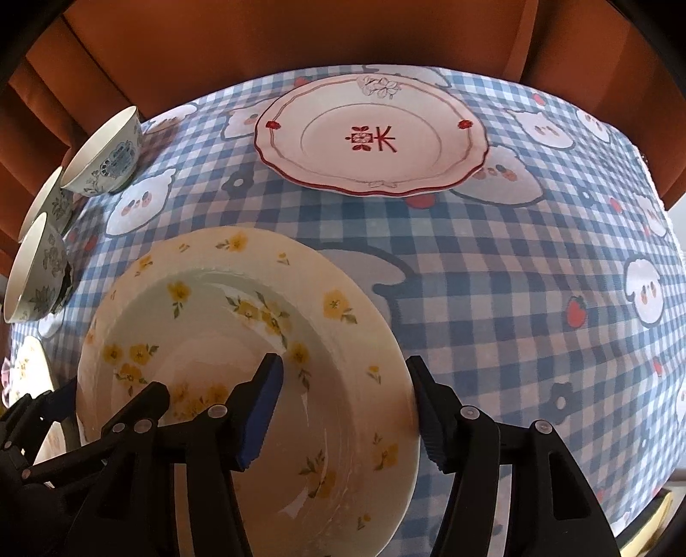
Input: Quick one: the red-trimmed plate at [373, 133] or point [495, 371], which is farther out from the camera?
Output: the red-trimmed plate at [373, 133]
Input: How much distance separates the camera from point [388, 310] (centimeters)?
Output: 14.5 cm
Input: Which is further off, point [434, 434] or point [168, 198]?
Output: point [168, 198]
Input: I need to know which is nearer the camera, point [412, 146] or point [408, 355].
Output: point [408, 355]
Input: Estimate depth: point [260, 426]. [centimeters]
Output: 7.5 cm
